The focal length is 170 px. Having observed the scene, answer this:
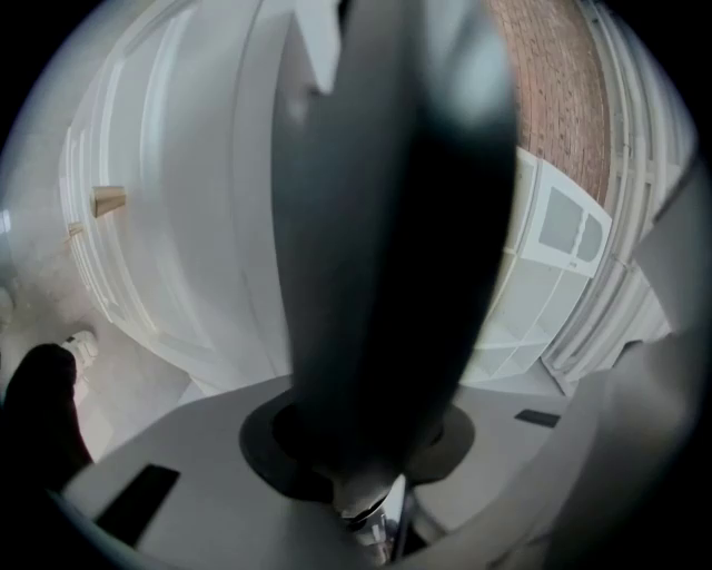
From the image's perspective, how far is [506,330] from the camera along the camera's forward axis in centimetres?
63.6

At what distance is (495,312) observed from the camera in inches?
29.55

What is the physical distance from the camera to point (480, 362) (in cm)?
81.5

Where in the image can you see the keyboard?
[391,223]
